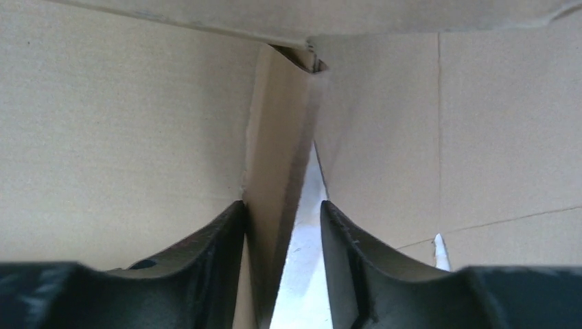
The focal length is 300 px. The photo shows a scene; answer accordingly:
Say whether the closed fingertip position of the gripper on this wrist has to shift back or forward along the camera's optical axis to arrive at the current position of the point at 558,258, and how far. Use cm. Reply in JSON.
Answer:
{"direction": "forward", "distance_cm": 4.5}

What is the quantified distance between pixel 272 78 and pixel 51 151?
0.10 m

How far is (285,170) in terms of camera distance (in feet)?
0.35

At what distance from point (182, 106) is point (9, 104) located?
6.7cm

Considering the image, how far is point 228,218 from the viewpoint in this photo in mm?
113

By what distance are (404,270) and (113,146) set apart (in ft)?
0.41

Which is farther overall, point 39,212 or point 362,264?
point 39,212

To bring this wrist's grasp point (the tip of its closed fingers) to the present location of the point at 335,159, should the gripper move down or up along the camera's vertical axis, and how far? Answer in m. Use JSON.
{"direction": "up", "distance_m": 0.024}

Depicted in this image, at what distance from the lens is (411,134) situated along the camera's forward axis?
0.460 feet

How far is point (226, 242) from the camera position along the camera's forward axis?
95 mm

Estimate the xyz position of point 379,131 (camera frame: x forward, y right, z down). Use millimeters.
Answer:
(138, 41, -16)

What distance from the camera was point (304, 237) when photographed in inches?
6.61

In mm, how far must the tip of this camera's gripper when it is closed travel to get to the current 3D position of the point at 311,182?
19

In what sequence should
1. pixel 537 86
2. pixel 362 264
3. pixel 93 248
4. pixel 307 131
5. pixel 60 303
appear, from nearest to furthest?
1. pixel 60 303
2. pixel 362 264
3. pixel 307 131
4. pixel 537 86
5. pixel 93 248

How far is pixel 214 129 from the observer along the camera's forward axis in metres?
0.13

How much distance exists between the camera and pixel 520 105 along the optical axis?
0.449 ft

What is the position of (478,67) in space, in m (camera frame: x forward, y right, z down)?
(0.126, 0.080, -0.043)

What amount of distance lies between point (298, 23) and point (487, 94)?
0.09 meters

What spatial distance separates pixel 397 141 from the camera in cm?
14.2

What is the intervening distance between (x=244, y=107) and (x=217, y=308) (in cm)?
8.0

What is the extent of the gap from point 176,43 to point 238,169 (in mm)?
60

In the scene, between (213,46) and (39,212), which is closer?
(213,46)

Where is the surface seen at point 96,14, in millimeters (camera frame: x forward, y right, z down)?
(106, -70, -55)

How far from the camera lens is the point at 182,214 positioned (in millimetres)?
152

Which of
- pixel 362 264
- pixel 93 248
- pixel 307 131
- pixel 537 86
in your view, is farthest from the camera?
pixel 93 248

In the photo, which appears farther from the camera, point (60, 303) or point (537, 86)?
point (537, 86)

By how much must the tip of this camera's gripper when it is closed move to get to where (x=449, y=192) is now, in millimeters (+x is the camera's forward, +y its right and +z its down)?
(10, 89, -7)
